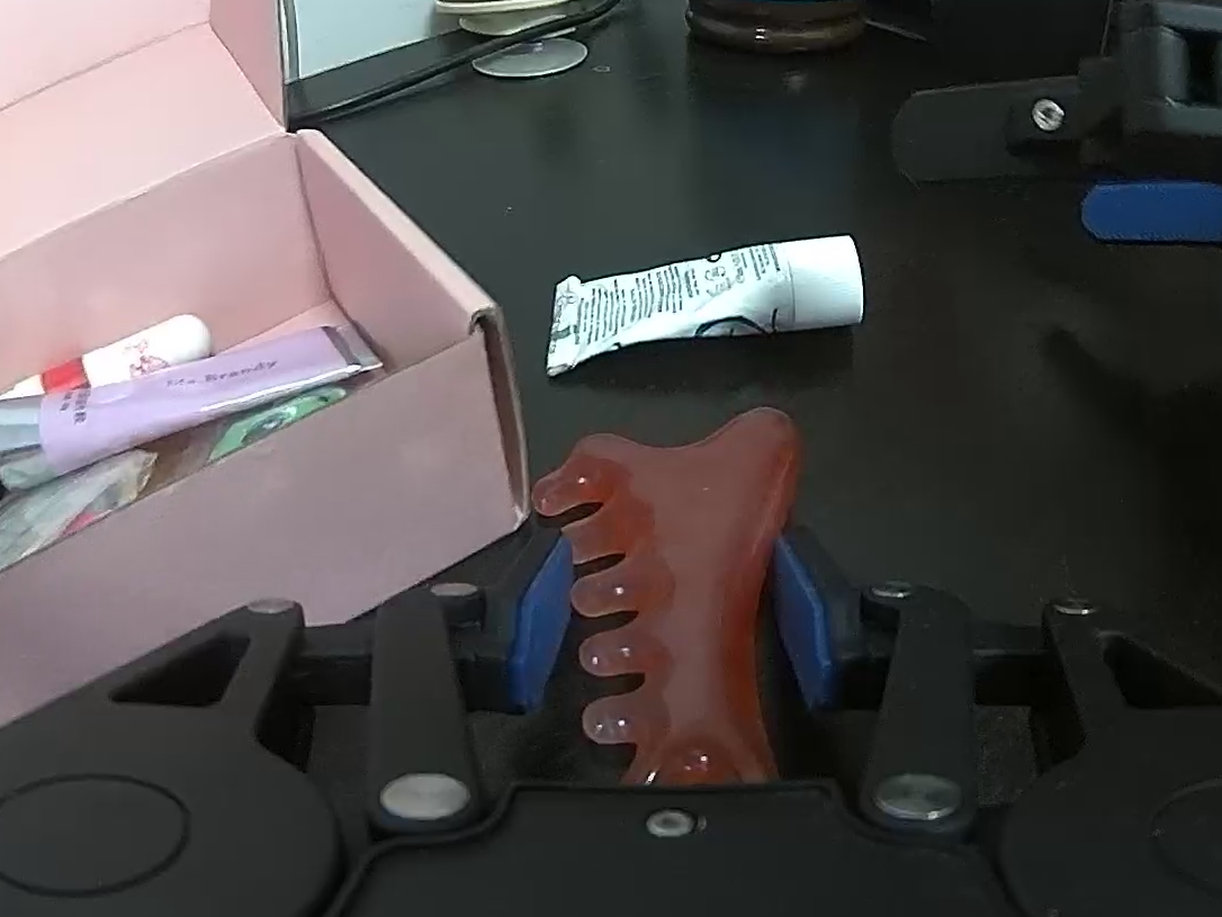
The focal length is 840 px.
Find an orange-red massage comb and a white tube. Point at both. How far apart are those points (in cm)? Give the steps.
Orange-red massage comb: at (682, 554), depth ≈ 14.1 cm
White tube: at (716, 300), depth ≈ 21.9 cm
Offset in the image plane ≈ 4.9 cm
Depth offset = 21.9 − 14.1 = 7.8 cm
Total distance = √(offset in the image plane² + depth offset²) = √(4.9² + 7.8²) = 9.2 cm
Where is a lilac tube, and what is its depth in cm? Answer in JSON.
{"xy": [153, 407], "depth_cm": 17.5}
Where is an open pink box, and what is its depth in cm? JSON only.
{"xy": [401, 486], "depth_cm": 15.0}
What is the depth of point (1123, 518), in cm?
17.6
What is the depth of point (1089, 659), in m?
0.078
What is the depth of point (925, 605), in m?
0.095
